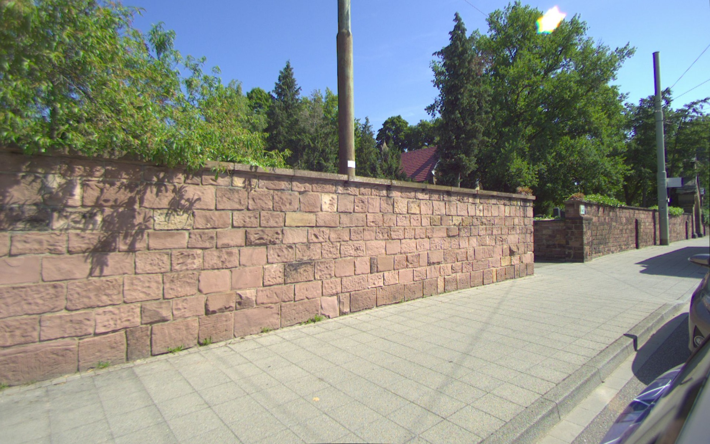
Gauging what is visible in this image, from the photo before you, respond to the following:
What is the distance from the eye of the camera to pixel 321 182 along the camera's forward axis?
16.6 feet

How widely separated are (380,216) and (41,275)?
4093mm

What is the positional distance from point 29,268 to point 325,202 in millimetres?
3154

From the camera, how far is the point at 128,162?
3.53 metres

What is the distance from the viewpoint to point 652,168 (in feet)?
94.4

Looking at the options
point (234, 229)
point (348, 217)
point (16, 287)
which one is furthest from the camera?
point (348, 217)

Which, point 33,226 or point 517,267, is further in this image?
point 517,267

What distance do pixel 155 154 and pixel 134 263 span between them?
1042 millimetres

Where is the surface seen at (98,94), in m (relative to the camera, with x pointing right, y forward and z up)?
(-2.43, 3.53, 1.14)

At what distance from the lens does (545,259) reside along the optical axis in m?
13.3

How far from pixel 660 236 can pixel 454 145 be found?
13021 millimetres

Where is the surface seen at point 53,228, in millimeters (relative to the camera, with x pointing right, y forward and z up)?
(-2572, 3178, -89)

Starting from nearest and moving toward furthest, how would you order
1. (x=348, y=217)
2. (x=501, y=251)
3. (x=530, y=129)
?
(x=348, y=217), (x=501, y=251), (x=530, y=129)

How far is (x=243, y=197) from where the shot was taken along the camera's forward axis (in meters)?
4.29

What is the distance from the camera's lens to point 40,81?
2880 mm

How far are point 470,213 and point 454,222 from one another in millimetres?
602

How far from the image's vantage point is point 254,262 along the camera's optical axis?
4.36m

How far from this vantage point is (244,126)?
21.3 ft

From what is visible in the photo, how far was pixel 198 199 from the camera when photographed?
395 cm

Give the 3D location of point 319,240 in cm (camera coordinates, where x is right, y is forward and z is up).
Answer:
(-42, 500, -30)

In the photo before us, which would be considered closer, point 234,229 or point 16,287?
point 16,287

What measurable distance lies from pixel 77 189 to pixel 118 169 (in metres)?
0.38

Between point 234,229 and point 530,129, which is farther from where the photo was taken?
point 530,129
